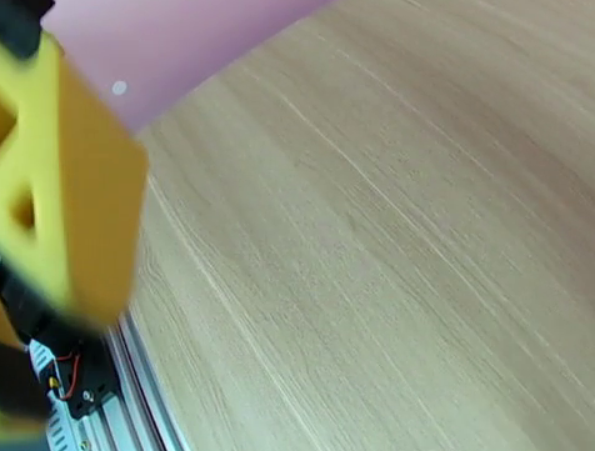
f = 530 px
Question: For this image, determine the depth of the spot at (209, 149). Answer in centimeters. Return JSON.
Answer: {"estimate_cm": 62.0}

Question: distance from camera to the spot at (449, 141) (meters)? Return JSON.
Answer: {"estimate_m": 0.499}

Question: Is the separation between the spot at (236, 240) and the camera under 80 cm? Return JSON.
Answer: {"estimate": true}

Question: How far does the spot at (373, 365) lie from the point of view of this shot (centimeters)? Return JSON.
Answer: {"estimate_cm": 40.2}

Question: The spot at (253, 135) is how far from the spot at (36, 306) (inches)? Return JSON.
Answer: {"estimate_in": 12.0}

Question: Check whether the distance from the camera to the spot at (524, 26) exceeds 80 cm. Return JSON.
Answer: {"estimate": false}

